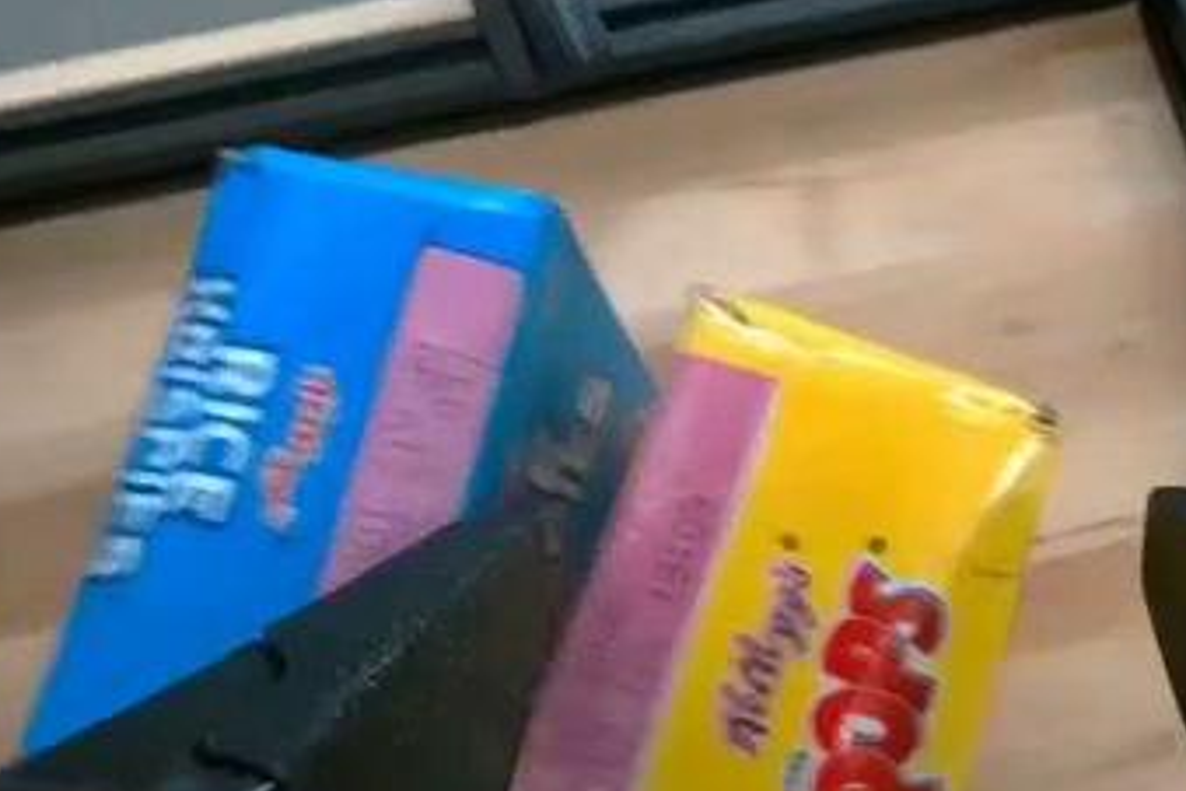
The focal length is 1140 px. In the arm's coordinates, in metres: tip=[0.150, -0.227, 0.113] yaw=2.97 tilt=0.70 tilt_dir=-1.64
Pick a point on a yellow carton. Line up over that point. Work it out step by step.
Yellow carton: at (739, 789)
Going straight down, the gripper lands at: (859, 556)
Offset right in the picture ≈ -0.012 m
Offset up in the picture ≈ -0.023 m
Picture right, in the arm's axes = (cos(yaw), sin(yaw)) = (cos(2.97), sin(2.97)) = (-0.985, 0.171)
Picture up, in the arm's axes = (-sin(yaw), cos(yaw)) = (-0.171, -0.985)
Move = offset right × picture right + offset up × picture up = -0.012 × (-0.985, 0.171) + (-0.023) × (-0.171, -0.985) = (0.016, 0.021) m
Target = tip + move = (0.150, -0.227) + (0.016, 0.021) = (0.166, -0.206) m
Length of the move = √(0.016² + 0.021²) = 0.026 m
Lined up to begin with (within 0.02 m)? 0.026 ≥ 0.02, so no
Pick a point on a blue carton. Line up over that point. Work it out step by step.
Blue carton: at (397, 379)
Going straight down, the gripper lands at: (859, 556)
Offset right in the picture ≈ -0.048 m
Offset up in the picture ≈ 0.017 m
Picture right, in the arm's axes = (cos(yaw), sin(yaw)) = (cos(2.97), sin(2.97)) = (-0.985, 0.171)
Picture up, in the arm's axes = (-sin(yaw), cos(yaw)) = (-0.171, -0.985)
Move = offset right × picture right + offset up × picture up = -0.048 × (-0.985, 0.171) + 0.017 × (-0.171, -0.985) = (0.044, -0.025) m
Target = tip + move = (0.150, -0.227) + (0.044, -0.025) = (0.194, -0.252) m
Length of the move = √(0.044² + (-0.025)²) = 0.051 m
Lined up to begin with (within 0.02 m)? 0.051 ≥ 0.02, so no
